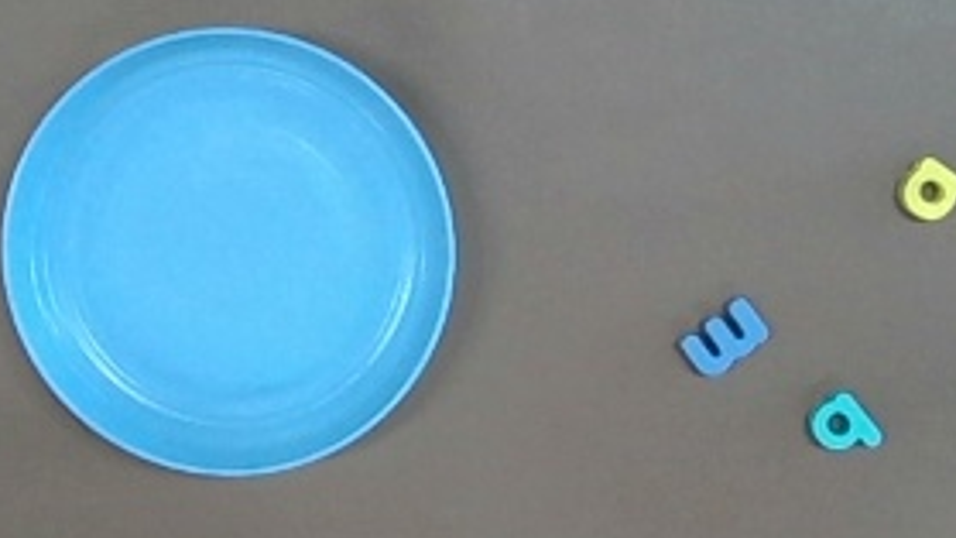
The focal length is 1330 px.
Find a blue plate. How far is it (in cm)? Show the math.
Location: (224, 234)
Opposite edges: (5, 251), (454, 251)
Apparent size = 454 - 5 = 449 px
Actual size ≈ 19.7 cm
Depth = focal length * actual size / apparent size = 1330 * 19.7 / 449 = 58.4 cm
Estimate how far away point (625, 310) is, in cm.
61.3
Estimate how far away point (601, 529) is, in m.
0.631
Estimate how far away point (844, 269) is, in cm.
61.1
